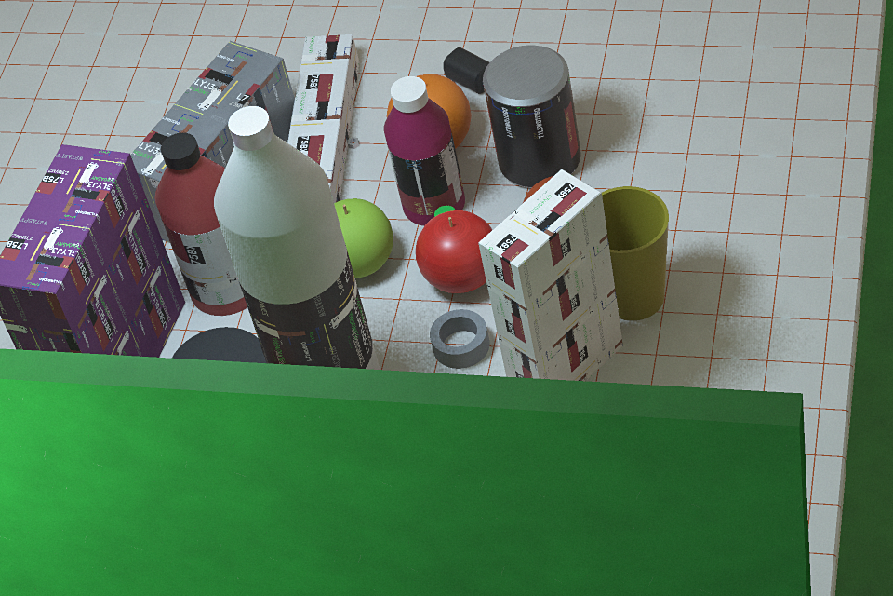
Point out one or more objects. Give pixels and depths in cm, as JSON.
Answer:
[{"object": "bottle", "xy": [421, 152], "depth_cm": 185.7}]

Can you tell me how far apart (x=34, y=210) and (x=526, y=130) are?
0.42 meters

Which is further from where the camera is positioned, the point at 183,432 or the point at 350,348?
the point at 350,348

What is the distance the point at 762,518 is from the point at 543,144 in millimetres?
800

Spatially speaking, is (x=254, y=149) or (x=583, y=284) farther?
(x=583, y=284)

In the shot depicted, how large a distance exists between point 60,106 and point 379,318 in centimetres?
43.6

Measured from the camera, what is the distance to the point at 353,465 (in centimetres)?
116.7

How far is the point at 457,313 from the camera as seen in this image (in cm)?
183.5

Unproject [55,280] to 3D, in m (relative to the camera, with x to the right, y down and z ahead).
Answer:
(-0.301, -0.013, 1.691)

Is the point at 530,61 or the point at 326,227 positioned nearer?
the point at 326,227

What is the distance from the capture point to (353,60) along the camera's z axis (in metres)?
2.05

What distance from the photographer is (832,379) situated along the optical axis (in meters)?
1.76

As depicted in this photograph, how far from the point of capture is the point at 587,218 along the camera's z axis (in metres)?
1.67

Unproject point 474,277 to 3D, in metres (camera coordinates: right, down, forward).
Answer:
(0.024, -0.017, 1.837)

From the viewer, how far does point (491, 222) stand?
192.1 cm

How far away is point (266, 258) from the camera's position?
5.405 feet

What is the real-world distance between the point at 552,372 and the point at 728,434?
0.66 metres

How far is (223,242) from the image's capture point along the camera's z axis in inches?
72.17
